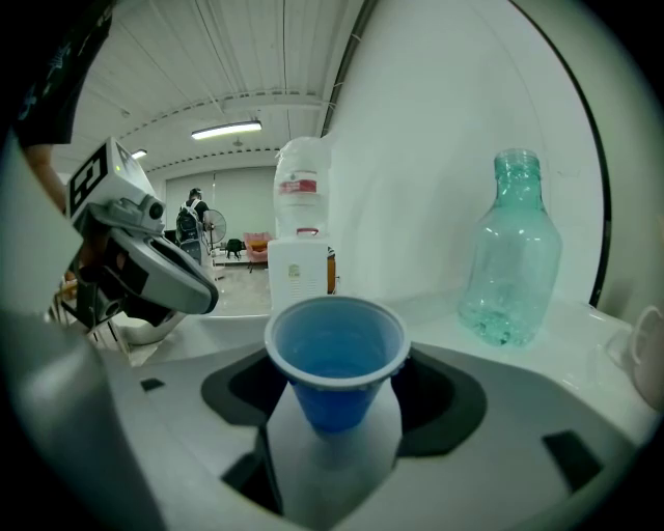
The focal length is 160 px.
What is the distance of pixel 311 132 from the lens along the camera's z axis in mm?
2658

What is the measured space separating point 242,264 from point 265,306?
2.262 meters

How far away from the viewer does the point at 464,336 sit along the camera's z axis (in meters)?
0.158

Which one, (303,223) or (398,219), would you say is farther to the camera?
(303,223)

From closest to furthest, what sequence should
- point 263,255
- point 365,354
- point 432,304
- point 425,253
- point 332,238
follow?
point 365,354 → point 432,304 → point 425,253 → point 332,238 → point 263,255

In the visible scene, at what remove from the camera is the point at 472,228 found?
29.4 cm

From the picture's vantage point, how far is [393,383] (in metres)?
0.087

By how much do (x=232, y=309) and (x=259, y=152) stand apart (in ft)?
12.223

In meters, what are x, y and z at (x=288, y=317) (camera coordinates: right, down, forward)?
(-0.033, 0.038, 0.102)

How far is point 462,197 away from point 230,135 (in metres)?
4.013

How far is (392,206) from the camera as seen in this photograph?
637 mm

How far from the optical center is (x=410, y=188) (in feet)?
1.663

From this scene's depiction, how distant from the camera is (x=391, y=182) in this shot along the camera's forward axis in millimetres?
624

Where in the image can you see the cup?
[335, 357]

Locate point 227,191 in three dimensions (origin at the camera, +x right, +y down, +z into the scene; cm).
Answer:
(-277.5, -181.0, 334.4)

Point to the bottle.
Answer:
[509, 255]

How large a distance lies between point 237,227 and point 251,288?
222.6 cm

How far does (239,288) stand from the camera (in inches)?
88.57

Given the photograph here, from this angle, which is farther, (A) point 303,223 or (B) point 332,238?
(B) point 332,238
